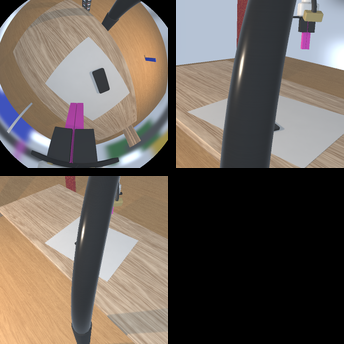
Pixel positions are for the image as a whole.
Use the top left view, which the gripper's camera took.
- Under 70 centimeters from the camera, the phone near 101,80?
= yes
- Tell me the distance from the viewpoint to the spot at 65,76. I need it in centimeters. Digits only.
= 36.1
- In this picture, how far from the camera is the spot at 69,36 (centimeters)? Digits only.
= 28.1
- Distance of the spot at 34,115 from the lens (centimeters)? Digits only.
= 176.9
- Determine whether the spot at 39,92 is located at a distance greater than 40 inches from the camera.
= no
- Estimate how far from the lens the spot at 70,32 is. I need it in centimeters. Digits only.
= 27.1
